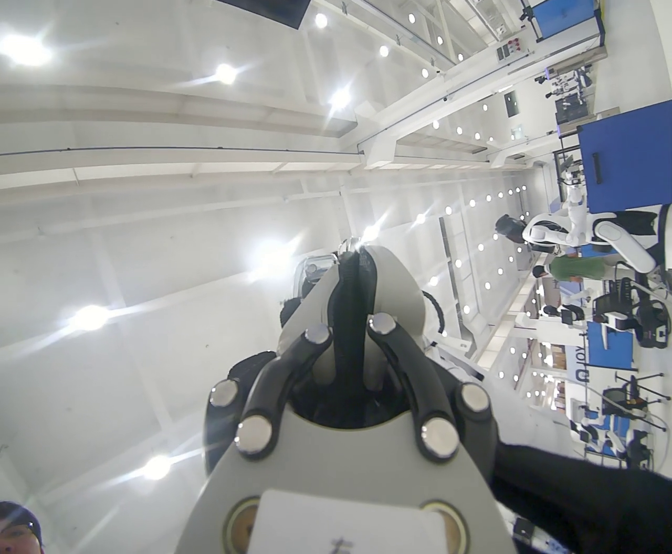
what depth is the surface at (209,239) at 9.8 feet
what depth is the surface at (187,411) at 8.8 feet
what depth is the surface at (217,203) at 10.1 feet
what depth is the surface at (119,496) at 7.1 feet
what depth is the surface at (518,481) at 0.2 feet
